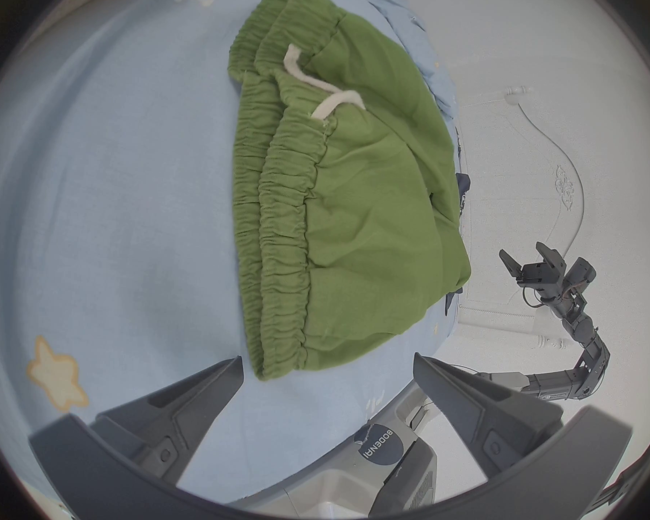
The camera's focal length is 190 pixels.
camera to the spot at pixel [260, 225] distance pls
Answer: approx. 94 millimeters
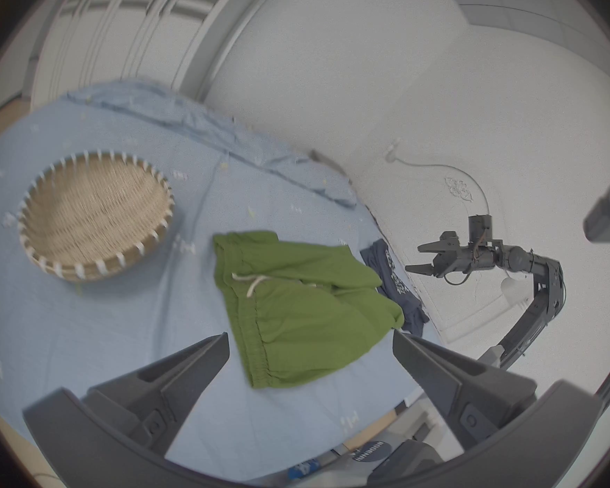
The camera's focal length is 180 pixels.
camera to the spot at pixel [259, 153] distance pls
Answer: approx. 720 millimeters
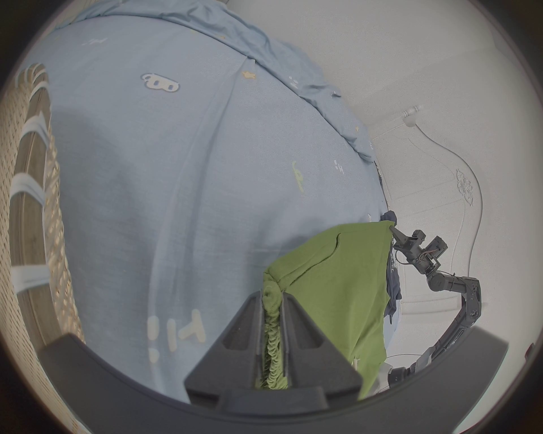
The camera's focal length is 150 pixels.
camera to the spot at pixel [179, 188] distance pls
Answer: approx. 100 millimeters
